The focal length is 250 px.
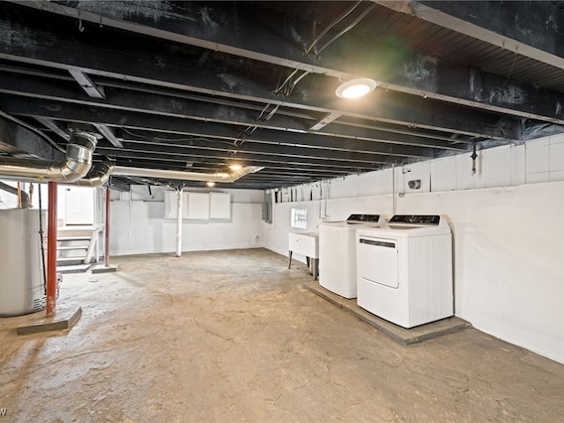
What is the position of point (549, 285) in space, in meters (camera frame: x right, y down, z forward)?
(2.34, 0.65, 2.37)

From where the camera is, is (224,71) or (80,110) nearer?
(224,71)

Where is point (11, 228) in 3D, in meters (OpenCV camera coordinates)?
(-3.21, 0.21, 2.84)

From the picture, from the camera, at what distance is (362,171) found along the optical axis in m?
4.50

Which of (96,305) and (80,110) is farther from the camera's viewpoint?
(96,305)

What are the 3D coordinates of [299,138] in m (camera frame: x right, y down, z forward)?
(0.17, -0.74, 2.60)

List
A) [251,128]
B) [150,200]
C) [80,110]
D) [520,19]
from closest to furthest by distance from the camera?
[520,19] → [80,110] → [251,128] → [150,200]

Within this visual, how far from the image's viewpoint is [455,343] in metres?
2.60

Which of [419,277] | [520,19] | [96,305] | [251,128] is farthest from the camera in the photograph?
[96,305]

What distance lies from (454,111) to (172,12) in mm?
2146

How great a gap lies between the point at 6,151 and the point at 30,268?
1.60m

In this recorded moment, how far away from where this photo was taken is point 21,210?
292 cm

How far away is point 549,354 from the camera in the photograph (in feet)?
7.79

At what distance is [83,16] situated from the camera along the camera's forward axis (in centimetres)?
83

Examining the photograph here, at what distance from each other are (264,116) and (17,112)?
5.49 ft

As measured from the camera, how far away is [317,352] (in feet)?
7.75

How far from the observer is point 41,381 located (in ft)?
6.02

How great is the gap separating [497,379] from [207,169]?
433 centimetres

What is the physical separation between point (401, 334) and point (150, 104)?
2975mm

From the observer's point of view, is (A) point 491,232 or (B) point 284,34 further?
(A) point 491,232

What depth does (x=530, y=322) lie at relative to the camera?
2.48 metres

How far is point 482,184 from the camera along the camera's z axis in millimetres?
2929

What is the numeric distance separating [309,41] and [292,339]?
98.4 inches
